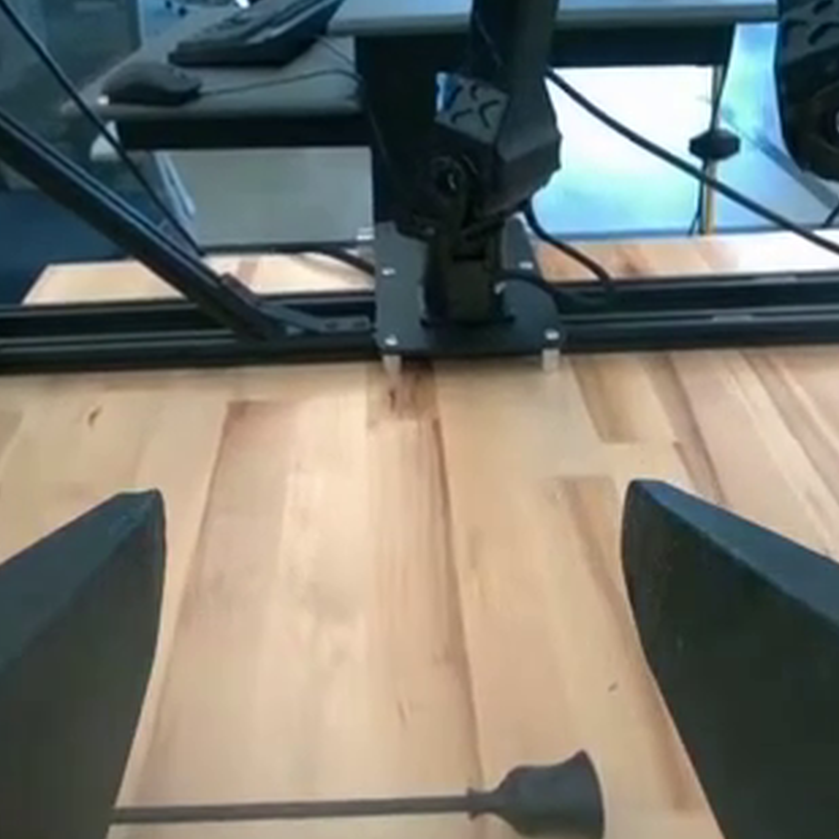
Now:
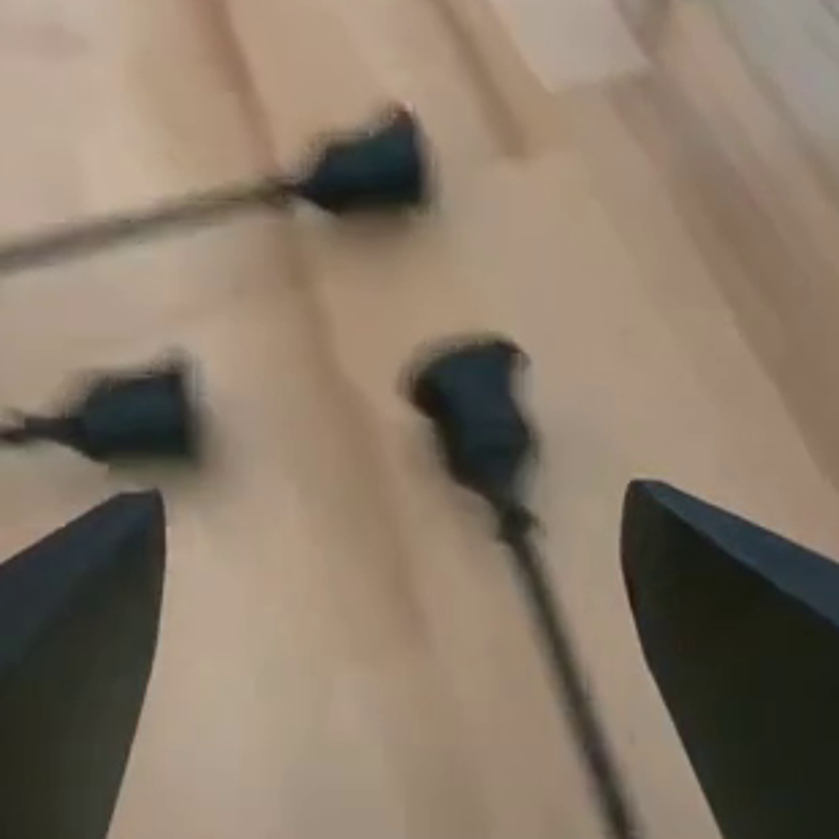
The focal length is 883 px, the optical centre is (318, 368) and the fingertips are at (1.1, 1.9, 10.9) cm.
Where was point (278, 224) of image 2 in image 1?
[473, 825]
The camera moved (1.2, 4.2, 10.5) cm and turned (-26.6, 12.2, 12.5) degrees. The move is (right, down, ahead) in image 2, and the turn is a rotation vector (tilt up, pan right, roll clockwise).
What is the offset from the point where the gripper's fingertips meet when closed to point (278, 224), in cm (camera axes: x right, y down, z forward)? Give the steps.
Match in image 1: (473, 825)
Lens distortion: small
With the camera's turn undone = (473, 825) rotated by (26.6, -12.2, -12.5) degrees = (317, 359)
Shift in y = 359 - 224 = 135 px
Pixels from centre = 359 - 368 = -9 px
Depth = (focal length * move down - pixels from centre * move ahead) / shift = (883 * 4.2 - (-9) * 10.5) / 135 = (3708.6 - (-94.5)) / 135 = 3803.1 / 135 = 28.2 cm
Right of the camera = (x - centre x) * depth / focal length = (278 - 318) * 28.2 / 883 = -1.3 cm
Down from the camera = (y - centre y) * depth / focal length = (224 - 368) * 28.2 / 883 = -4.6 cm
From the fingertips = (right, down, depth) - fingertips = (-1.3, -4.6, 28.2) - (1.1, 1.9, 10.9) = (-2.4, -6.5, 17.3) cm
Between the fingers? no
